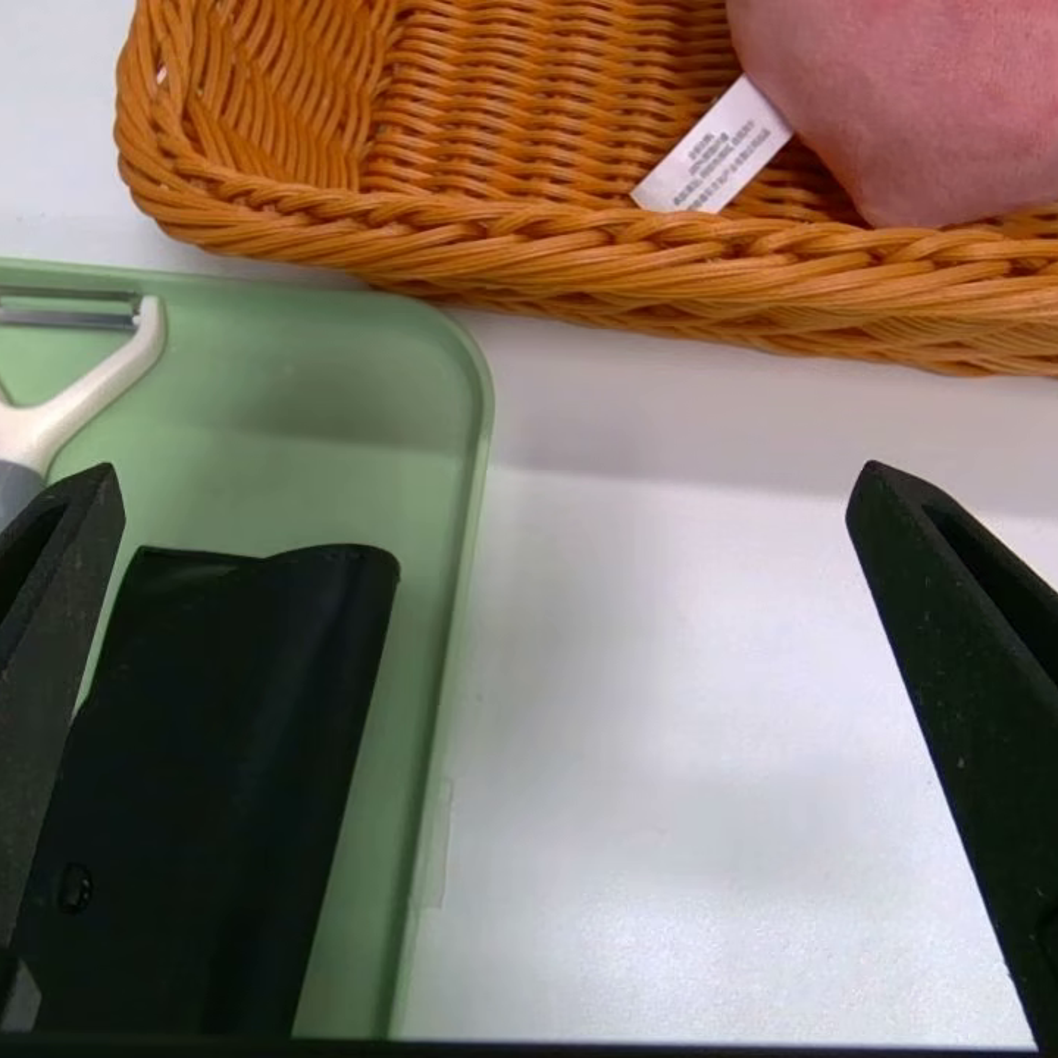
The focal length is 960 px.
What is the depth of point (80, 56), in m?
0.33
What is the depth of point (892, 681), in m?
0.25
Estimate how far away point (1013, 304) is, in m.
0.17
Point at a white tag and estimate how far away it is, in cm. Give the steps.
Position in the image: (713, 143)
Edge pixels: (685, 135), (742, 188)
Size in the image = sqrt((742 - 685)^2 + (188 - 135)^2) = 78 px
Actual size: about 2.1 cm
Depth = focal length * actual size / size in the image = 960 * 2.1 / 78 = 25.8 cm
